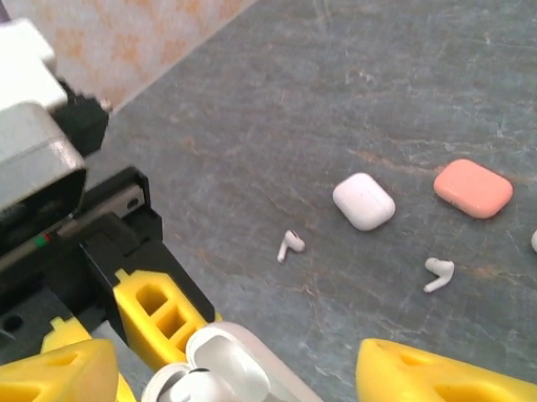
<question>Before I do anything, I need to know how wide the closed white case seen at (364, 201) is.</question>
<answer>Around 2.3 in</answer>
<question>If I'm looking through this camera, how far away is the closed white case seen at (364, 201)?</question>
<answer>Around 15.6 in</answer>
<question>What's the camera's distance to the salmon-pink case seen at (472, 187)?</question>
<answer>Around 14.4 in</answer>
